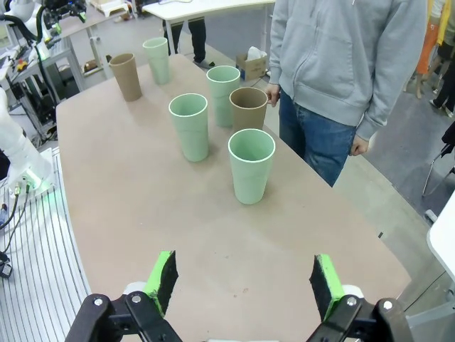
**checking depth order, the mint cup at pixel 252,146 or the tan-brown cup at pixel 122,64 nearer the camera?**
the mint cup

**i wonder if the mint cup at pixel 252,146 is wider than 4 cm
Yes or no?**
yes

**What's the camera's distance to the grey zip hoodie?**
about 58.1 cm

